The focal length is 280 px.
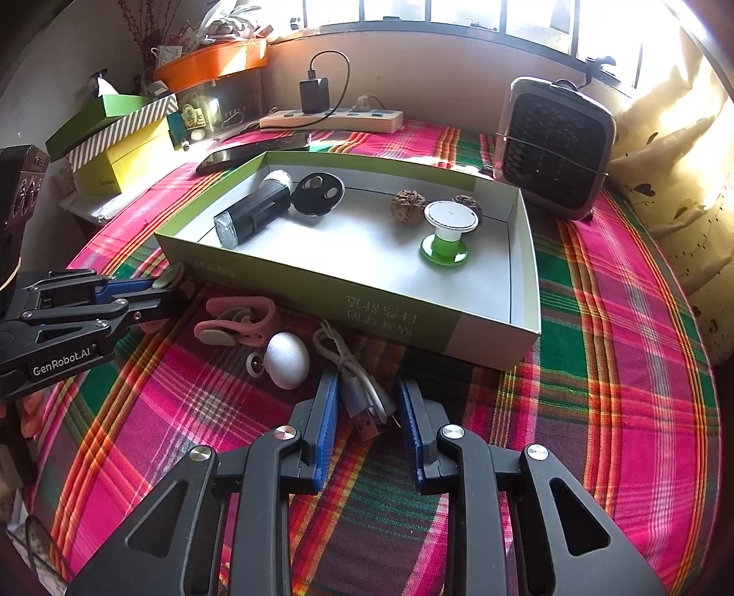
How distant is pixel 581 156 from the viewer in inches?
6.74

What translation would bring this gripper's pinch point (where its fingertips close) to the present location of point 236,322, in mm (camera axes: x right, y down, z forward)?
(-65, -29, 2)

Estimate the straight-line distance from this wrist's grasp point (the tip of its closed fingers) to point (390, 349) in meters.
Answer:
0.022

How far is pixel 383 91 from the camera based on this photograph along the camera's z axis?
17.69 inches

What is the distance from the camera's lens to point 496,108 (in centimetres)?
38.4

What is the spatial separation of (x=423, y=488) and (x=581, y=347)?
141mm

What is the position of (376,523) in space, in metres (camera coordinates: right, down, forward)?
(0.005, 0.087, 0.089)

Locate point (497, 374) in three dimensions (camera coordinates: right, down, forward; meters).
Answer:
(0.067, 0.034, 0.130)

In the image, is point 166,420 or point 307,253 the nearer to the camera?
point 166,420

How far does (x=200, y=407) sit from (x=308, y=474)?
0.087 meters

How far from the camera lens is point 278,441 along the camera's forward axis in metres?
0.074

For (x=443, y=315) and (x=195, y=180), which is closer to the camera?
(x=443, y=315)

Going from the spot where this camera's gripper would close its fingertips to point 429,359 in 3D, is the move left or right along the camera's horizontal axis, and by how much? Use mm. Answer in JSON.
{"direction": "right", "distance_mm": 30}

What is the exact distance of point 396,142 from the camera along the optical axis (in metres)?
0.342

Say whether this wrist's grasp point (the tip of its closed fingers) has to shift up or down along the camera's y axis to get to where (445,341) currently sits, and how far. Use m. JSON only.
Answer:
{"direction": "up", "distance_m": 0.021}

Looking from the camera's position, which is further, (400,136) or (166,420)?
(400,136)

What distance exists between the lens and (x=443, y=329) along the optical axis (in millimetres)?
119

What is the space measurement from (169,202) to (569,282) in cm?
41.8

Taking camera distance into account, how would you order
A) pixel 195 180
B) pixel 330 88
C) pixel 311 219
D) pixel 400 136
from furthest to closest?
pixel 330 88
pixel 400 136
pixel 195 180
pixel 311 219

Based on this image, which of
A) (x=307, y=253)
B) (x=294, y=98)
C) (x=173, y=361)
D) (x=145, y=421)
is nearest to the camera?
(x=145, y=421)

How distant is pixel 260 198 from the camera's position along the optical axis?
19.2cm

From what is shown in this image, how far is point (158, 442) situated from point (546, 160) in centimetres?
35.7

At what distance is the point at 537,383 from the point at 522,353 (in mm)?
30

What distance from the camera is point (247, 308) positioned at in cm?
14.2

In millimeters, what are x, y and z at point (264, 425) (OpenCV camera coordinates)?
(-46, 54, 116)

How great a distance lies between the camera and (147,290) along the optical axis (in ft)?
0.475
